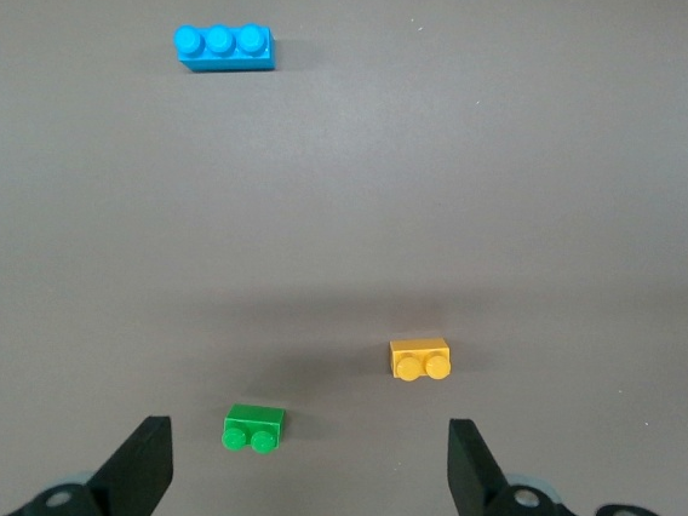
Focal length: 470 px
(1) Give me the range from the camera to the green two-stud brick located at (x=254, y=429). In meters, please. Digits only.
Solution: 0.527
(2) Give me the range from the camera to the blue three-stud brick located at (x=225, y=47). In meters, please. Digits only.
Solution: 0.465
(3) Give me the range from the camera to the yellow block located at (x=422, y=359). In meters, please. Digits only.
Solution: 0.516
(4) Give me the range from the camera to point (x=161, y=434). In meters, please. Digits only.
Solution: 0.142
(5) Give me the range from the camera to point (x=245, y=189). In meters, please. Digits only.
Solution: 0.528
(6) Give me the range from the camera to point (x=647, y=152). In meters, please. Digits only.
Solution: 0.520
